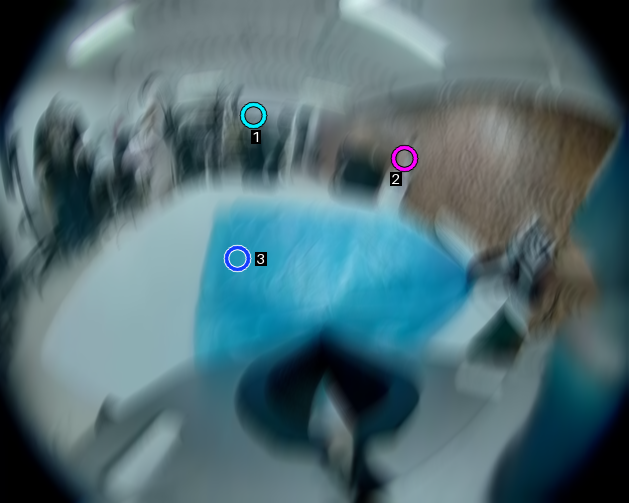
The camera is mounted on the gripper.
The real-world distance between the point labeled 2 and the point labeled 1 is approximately 4.09m.
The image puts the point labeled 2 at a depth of 1.75m.
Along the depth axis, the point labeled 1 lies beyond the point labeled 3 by 3.01m.
